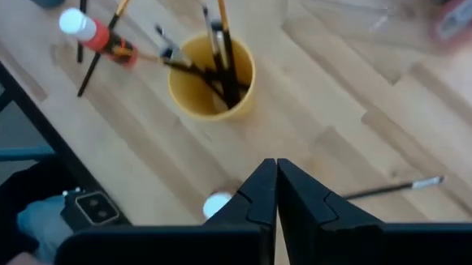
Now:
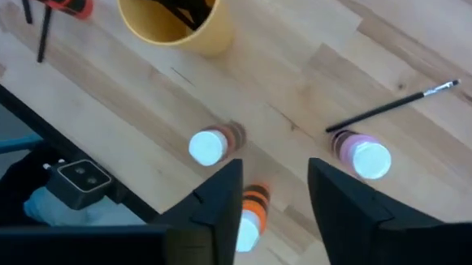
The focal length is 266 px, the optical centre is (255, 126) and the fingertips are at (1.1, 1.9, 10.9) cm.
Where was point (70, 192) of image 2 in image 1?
[81, 222]
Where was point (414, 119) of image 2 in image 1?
[400, 204]
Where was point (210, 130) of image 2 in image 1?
[221, 191]
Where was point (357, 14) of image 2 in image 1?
[362, 107]
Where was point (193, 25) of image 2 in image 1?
[223, 97]
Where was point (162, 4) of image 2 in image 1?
[202, 79]
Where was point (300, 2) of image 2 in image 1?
[315, 88]
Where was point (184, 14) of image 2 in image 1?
[217, 88]
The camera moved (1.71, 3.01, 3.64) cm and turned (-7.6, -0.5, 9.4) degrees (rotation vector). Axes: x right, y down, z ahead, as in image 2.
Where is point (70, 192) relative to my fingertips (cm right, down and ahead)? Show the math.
Same point in image 1: (81, 222)
Lens distortion: small
Without the rotation = (81, 222) rotated by (7.6, 0.5, -9.4) degrees = (106, 209)
Shift in x = 106 − 70 = 36 px
Pixels from centre = 106 − 255 = -149 px
Depth = (focal length × move right − pixels from centre × move ahead) / shift = (266 × 1.71 − (-149) × 3.64) / 36 = (454.86 − (-542.36)) / 36 = 997.22 / 36 = 27.7 cm
Right of the camera ≈ -19.6 cm
Down from the camera ≈ 7.0 cm
Offset = (right, down, depth) − fingertips = (-19.6, 7.0, 27.7) − (1.1, 1.9, 10.9) = (-20.7, 5.1, 16.8) cm
Between the fingers? no
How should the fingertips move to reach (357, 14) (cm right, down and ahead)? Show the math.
Same point in image 1: (362, 107)
Lens distortion: small
Without the rotation = (362, 107) rotated by (7.6, 0.5, -9.4) degrees = (360, 53)
Shift in y = 53 − 14 = 39 px
Pixels from centre = 53 − 126 = -73 px
Depth = (focal length × move down − pixels from centre × move ahead) / shift = (266 × 3.01 − (-73) × 3.64) / 39 = (800.66 − (-265.72)) / 39 = 1066.38 / 39 = 27.3 cm
Right of the camera ≈ 10.5 cm
Down from the camera ≈ -11.7 cm
Offset = (right, down, depth) − fingertips = (10.5, -11.7, 27.3) − (1.1, 1.9, 10.9) = (9.4, -13.6, 16.4) cm
Between the fingers? no
